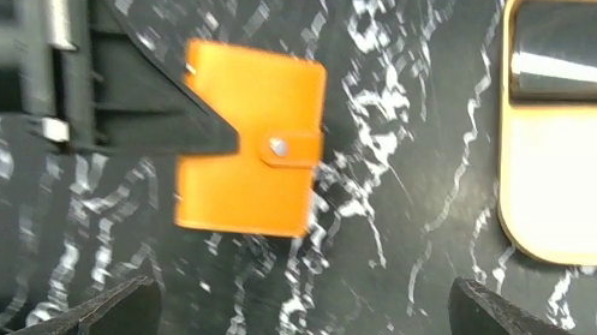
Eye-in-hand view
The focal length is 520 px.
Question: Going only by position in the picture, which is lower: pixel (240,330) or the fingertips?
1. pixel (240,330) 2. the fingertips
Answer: 1

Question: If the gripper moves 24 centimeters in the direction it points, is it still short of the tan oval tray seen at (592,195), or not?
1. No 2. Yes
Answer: 1

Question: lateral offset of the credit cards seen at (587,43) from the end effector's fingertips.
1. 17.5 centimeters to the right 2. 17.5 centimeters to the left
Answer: 1

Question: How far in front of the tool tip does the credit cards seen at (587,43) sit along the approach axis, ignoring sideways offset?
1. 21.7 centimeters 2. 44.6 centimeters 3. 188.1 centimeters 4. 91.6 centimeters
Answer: 1

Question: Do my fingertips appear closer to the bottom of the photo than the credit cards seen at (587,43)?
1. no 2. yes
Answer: 2

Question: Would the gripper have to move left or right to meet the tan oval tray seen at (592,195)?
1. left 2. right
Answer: 2

